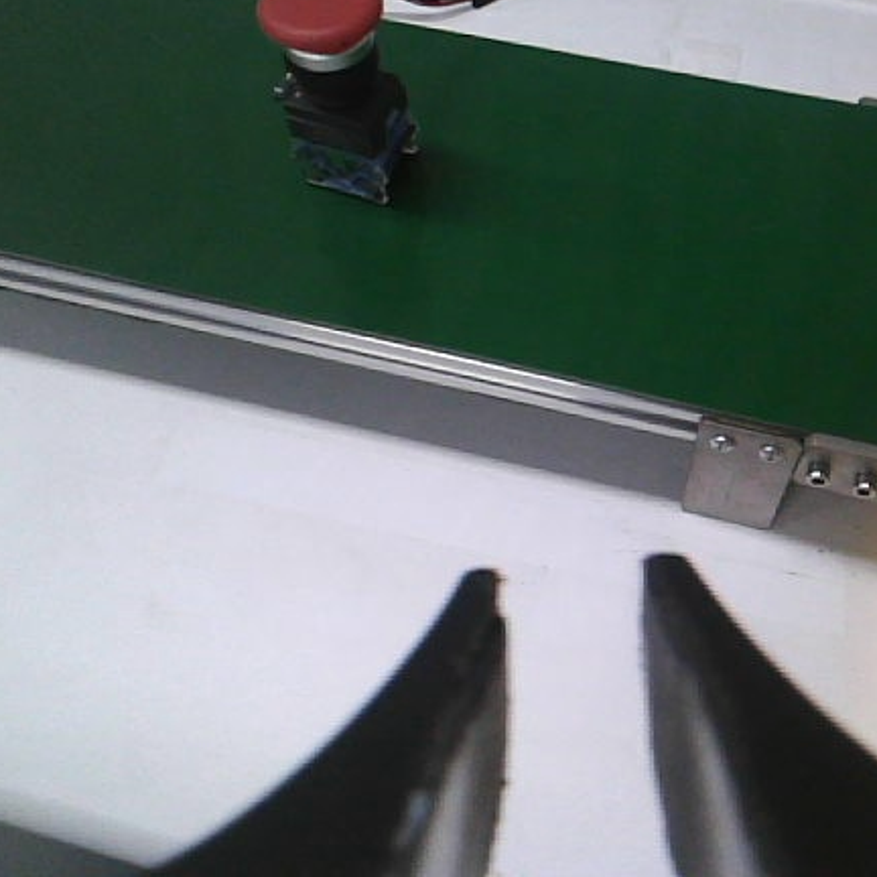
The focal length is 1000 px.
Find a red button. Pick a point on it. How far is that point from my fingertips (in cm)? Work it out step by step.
Where the fingertips would meet: pixel (591, 640), depth ~ 11.7 cm
Red button: pixel (321, 9), depth ~ 30.8 cm
Forward = object depth - fingertip depth = 30.8 - 11.7 = 19.1 cm
Right of the fingertips ~ -7.8 cm
Down from the fingertips ~ -14.1 cm
Total distance = sqrt(forward**2 + right**2 + down**2) = sqrt(19.1**2 + (-7.8)**2 + (-14.1)**2) = 25.0 cm
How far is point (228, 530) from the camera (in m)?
0.37
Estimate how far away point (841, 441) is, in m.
0.31
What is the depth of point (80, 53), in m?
0.40
